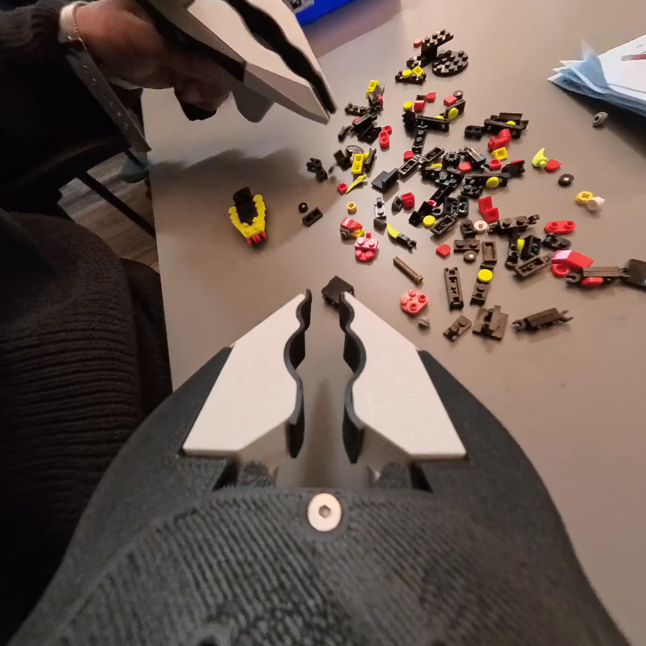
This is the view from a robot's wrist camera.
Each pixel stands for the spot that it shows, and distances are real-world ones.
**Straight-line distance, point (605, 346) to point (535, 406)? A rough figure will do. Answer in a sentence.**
That's roughly 5 centimeters.

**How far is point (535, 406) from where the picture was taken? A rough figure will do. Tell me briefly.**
Around 15 centimeters.

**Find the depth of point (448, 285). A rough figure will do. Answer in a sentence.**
I'd estimate 18 centimeters.

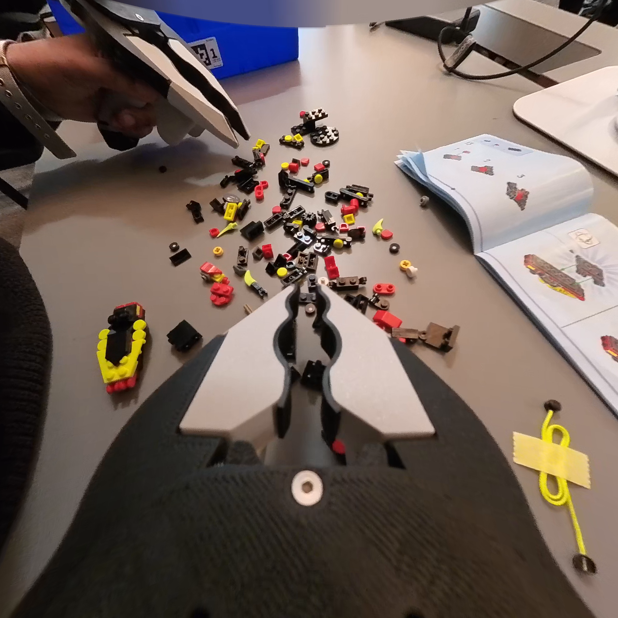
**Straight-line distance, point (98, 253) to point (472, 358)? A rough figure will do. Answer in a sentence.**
That's roughly 31 centimeters.

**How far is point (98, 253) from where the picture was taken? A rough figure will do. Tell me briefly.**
Around 24 centimeters.

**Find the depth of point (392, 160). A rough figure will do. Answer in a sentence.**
I'd estimate 26 centimeters.

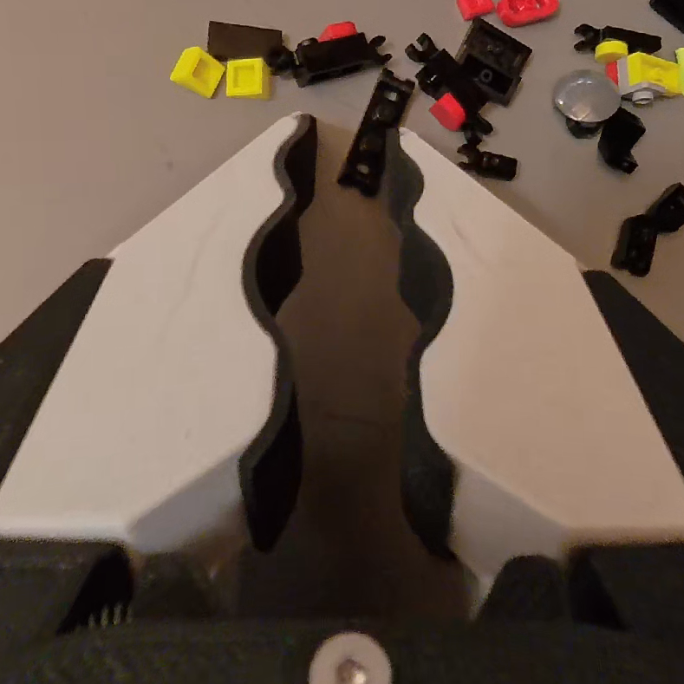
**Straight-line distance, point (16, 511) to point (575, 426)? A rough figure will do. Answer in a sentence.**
That's roughly 6 centimeters.

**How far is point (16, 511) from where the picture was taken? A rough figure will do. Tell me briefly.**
Around 7 centimeters.

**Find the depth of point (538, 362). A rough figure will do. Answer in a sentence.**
I'd estimate 8 centimeters.

